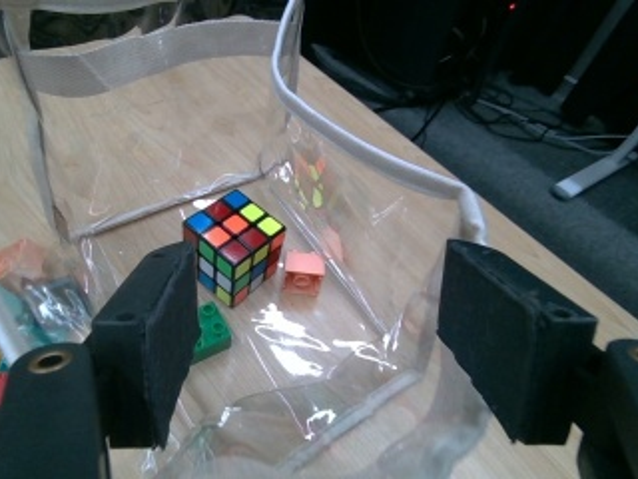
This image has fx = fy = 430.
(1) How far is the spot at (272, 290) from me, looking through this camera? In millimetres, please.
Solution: 355 mm
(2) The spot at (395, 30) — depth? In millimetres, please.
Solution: 1594 mm
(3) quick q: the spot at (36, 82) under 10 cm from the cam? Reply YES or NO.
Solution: NO
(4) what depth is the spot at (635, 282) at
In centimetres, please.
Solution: 139.8 cm
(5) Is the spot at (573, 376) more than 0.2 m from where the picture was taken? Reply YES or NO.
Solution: NO
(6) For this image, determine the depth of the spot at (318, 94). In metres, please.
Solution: 0.552 m
